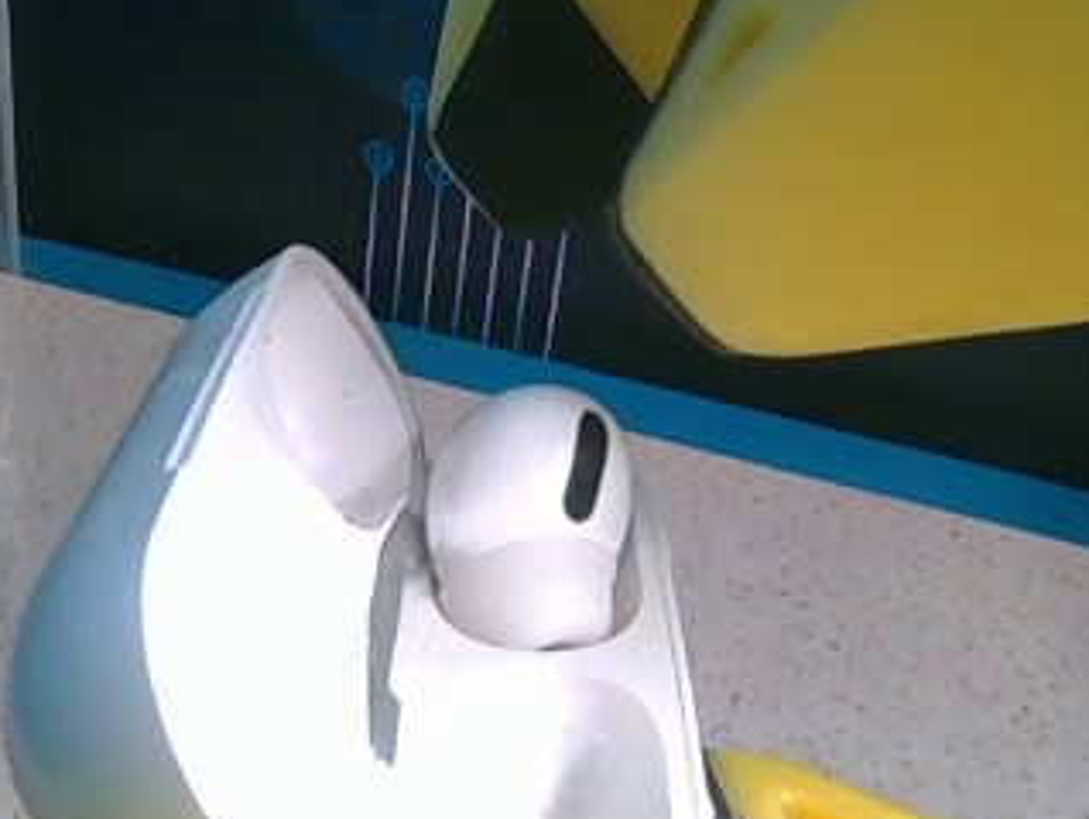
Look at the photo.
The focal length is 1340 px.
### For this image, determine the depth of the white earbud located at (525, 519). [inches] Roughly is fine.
4in.

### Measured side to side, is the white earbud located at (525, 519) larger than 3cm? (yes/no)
No.

